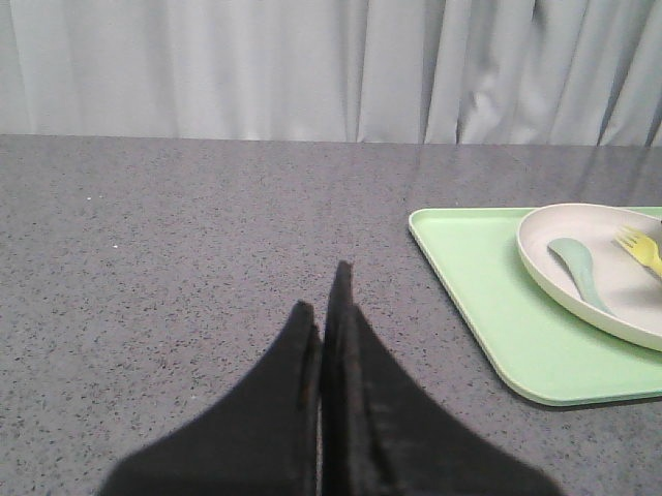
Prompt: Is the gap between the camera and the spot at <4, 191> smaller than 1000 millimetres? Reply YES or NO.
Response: YES

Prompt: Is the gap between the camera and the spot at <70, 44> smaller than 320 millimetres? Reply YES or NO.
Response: NO

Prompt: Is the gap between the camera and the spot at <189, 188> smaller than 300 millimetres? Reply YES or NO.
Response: NO

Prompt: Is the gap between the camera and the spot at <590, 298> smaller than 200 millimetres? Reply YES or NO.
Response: NO

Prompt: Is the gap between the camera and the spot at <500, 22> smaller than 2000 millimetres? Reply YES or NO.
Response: YES

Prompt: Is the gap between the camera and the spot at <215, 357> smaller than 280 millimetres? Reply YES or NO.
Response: NO

